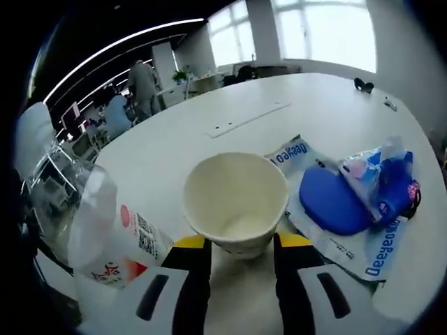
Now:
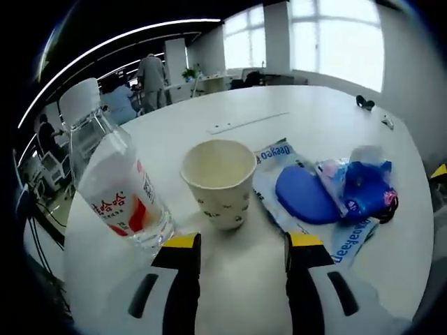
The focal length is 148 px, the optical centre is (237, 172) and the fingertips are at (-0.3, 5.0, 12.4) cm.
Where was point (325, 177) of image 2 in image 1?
[353, 178]
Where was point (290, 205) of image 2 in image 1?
[319, 216]
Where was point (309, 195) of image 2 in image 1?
[336, 200]
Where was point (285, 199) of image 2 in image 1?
[312, 210]
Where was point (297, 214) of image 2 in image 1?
[327, 226]
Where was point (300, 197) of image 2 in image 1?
[328, 205]
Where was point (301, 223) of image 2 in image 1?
[334, 237]
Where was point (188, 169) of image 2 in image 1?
[191, 200]
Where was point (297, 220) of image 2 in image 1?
[328, 233]
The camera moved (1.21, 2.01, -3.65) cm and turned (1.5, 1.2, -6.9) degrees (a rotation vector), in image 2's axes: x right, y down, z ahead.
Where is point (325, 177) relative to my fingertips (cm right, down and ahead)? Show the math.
Match in image 1: (353, 178)
Lens distortion: too large to triangulate
Estimated depth ≈ 17.5 cm
Right of the camera ≈ 11.9 cm
Down from the camera ≈ 0.7 cm
From the fingertips = (right, down, depth) − fingertips = (11.9, 0.7, 17.5) − (-0.3, 5.0, 12.4) = (12.2, -4.3, 5.1) cm
Is that point where the fingertips would close? no
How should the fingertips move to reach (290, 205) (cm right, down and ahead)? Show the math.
Match in image 1: (319, 216)
Lens distortion: too large to triangulate
Estimated depth ≈ 16.6 cm
Right of the camera ≈ 6.3 cm
Down from the camera ≈ 4.0 cm
From the fingertips = (right, down, depth) − fingertips = (6.3, 4.0, 16.6) − (-0.3, 5.0, 12.4) = (6.6, -1.0, 4.2) cm
Is that point where the fingertips would close? no
